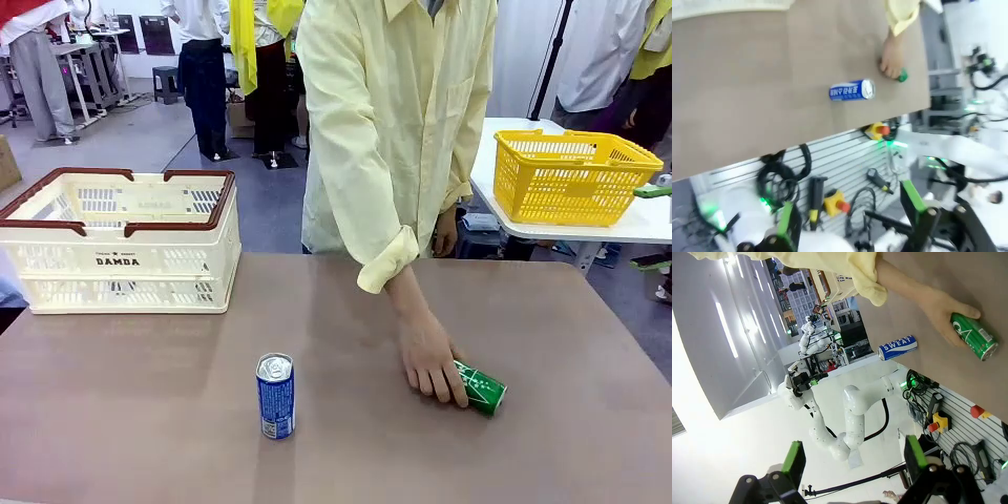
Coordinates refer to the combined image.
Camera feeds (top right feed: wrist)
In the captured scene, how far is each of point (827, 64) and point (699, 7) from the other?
1.260 feet

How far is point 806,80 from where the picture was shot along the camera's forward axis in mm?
491

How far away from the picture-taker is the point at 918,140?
85.4 centimetres

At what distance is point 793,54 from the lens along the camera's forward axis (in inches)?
18.03

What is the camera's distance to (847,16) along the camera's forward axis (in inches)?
22.14

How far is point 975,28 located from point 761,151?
4.393 meters

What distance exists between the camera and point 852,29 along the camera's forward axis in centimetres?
58.0

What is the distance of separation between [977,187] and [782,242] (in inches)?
126.45

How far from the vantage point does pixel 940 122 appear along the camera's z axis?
8.144 ft

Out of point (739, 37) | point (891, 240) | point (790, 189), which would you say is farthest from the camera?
point (891, 240)

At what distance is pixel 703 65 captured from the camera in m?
0.319

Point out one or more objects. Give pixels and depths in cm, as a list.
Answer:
- blue can [852,90]: 46.7 cm
- green can [901,76]: 70.5 cm

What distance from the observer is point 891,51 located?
61.4 cm

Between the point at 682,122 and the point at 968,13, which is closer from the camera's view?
the point at 682,122

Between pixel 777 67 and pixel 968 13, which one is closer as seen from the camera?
pixel 777 67

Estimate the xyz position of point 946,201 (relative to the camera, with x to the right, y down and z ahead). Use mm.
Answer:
(2353, 1597, 3569)

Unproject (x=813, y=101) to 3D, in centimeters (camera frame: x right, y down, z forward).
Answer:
(-7.5, -7.7, 51.0)

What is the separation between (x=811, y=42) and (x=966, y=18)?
4215 mm
